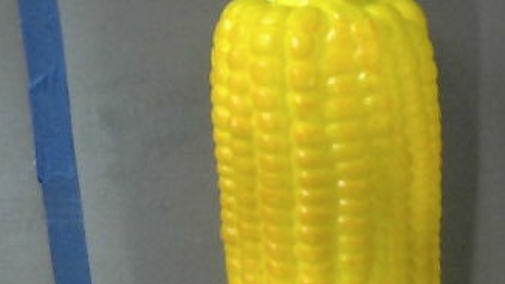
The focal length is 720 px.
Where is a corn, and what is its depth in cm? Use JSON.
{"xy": [322, 64], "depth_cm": 14.4}
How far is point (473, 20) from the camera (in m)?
0.185
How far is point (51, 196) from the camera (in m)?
0.192
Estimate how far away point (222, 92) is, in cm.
15.6
